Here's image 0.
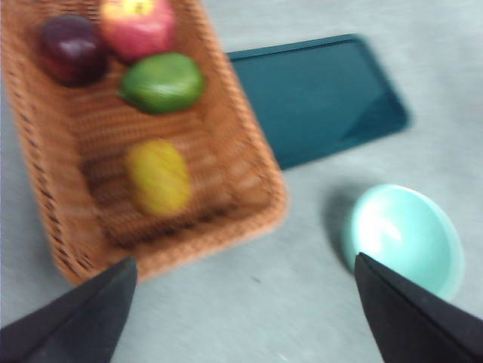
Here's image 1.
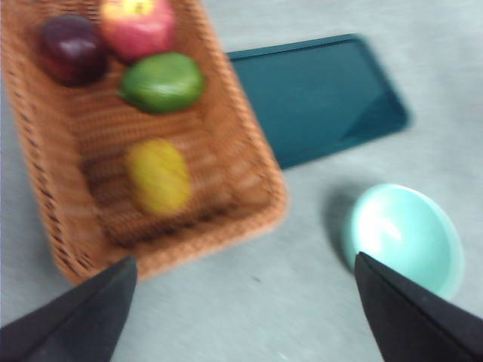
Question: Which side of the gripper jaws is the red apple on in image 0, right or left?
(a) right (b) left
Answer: (b) left

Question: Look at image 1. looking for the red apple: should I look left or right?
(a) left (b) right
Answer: (a) left

